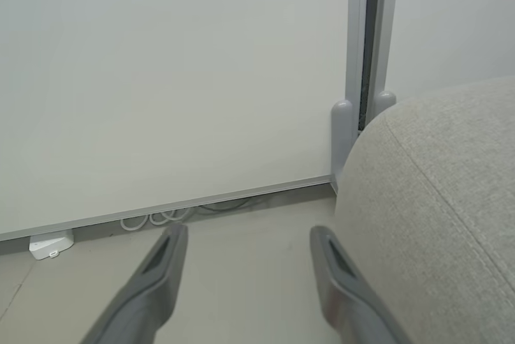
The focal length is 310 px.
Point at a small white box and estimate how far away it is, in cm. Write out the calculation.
Location: (51, 243)
Edges: (29, 249), (73, 241)
Size in the image = sqrt((73 - 29)^2 + (249 - 241)^2) = 45 px
Physical size ≈ 9.9 cm
Distance = focal length * physical size / size in the image = 310 * 9.9 / 45 = 68.2 cm
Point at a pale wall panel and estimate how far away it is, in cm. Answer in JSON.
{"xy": [101, 86], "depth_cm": 51.6}
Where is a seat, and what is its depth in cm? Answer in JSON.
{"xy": [514, 214], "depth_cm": 17.4}
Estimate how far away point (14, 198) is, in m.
0.641
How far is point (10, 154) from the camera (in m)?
0.577
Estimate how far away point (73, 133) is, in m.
0.564
